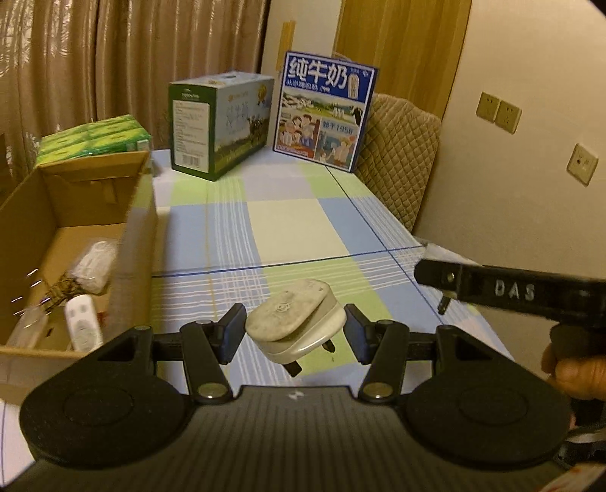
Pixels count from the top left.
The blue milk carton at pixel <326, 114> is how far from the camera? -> 63.0 centimetres
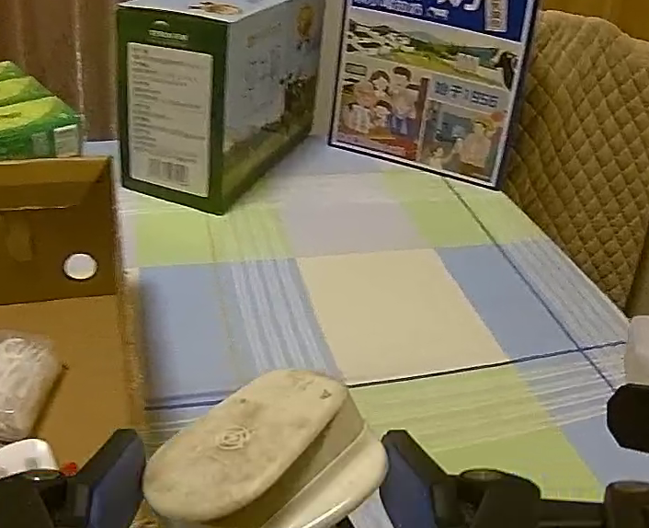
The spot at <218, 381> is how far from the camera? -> 48.8 centimetres
